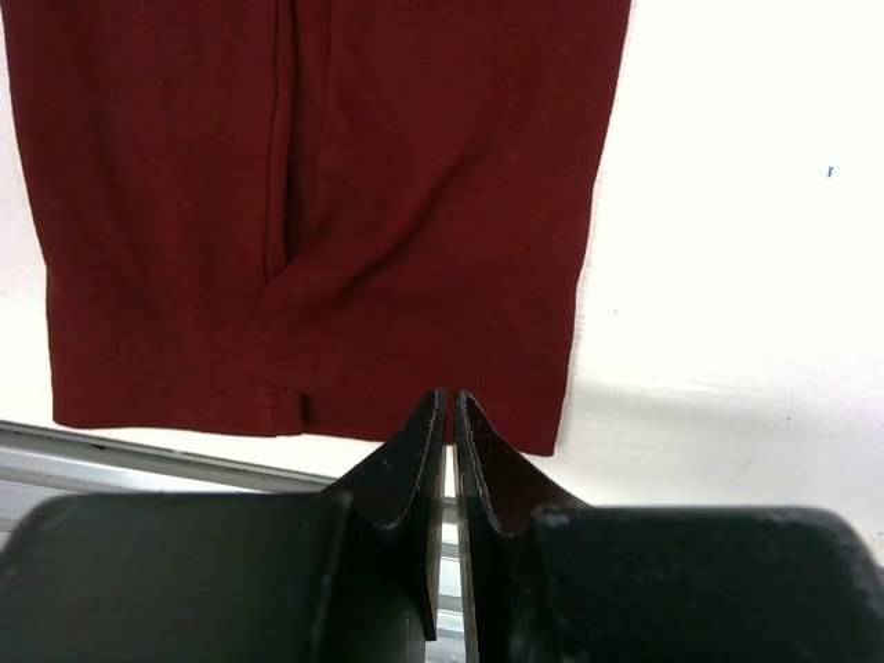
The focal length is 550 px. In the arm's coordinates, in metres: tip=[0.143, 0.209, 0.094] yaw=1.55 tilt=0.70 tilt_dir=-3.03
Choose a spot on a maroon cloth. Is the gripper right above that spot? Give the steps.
Maroon cloth: at (311, 207)
Where the gripper would land: (470, 347)
Error right in the image ≈ -0.064 m
Error up in the image ≈ 0.058 m
Image right, in the arm's axes = (cos(yaw), sin(yaw)) = (cos(1.55), sin(1.55)) = (0.021, 1.000)
Image up, in the arm's axes = (-sin(yaw), cos(yaw)) = (-1.000, 0.021)
Move = error right * image right + error up * image up = -0.064 * (0.021, 1.000) + 0.058 * (-1.000, 0.021) = (-0.059, -0.063) m
Target = tip + move = (0.143, 0.209) + (-0.059, -0.063) = (0.084, 0.146) m
Distance to move = sqrt((-0.059)^2 + (-0.063)^2) = 0.086 m
Lined up (within 0.02 m)? 0.086 >= 0.02, so no
